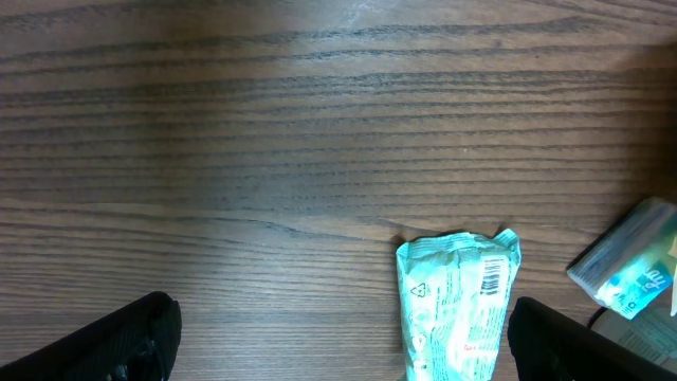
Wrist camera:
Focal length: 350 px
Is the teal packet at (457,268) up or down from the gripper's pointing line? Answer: Down
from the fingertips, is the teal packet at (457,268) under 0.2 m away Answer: Yep
